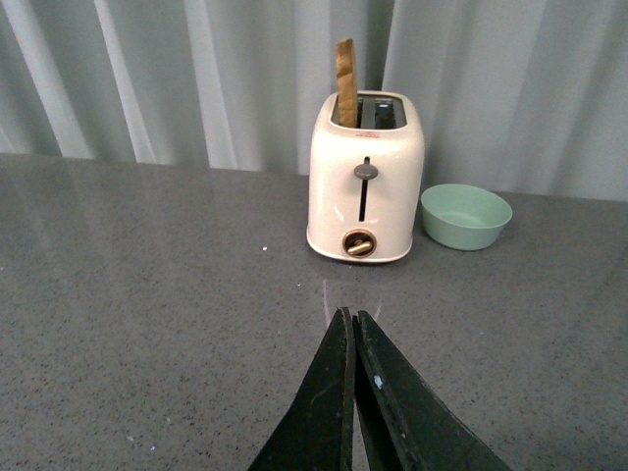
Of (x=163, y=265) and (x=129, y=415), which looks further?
(x=163, y=265)

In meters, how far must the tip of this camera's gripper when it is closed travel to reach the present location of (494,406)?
0.297

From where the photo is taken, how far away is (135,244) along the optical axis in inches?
20.95

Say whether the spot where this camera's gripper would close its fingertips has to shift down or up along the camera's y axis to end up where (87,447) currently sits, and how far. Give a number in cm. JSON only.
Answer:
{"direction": "down", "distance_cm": 13.9}

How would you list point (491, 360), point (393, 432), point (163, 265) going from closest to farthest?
point (393, 432), point (491, 360), point (163, 265)

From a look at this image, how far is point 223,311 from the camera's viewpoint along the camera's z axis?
0.425 meters

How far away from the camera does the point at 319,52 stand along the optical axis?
0.570m

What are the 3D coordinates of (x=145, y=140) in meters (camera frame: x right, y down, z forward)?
(-0.309, -0.184, 0.717)

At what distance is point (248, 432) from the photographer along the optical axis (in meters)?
0.310

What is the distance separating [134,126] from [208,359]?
511 millimetres

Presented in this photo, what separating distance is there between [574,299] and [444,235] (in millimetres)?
162

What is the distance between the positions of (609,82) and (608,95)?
0.018m

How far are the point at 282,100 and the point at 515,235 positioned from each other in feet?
1.401

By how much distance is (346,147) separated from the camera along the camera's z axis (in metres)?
0.405

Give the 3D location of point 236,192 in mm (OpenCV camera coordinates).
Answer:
(-130, -81, 664)

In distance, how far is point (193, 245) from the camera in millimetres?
530

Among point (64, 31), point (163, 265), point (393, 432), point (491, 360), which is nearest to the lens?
point (393, 432)

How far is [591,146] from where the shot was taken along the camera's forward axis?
2.038ft

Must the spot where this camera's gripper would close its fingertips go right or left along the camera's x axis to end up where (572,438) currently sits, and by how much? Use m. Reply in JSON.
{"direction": "right", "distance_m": 0.198}

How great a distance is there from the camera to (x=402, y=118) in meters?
0.478

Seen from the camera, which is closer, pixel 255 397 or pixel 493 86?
pixel 255 397

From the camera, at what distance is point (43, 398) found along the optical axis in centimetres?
33.5

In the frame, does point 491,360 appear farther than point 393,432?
Yes

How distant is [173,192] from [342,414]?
655 millimetres

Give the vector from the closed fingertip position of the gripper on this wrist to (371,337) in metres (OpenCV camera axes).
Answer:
(0.004, -0.001, -0.017)

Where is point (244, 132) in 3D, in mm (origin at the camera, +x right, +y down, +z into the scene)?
(-120, -188, 683)

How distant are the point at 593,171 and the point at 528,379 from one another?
45.8cm
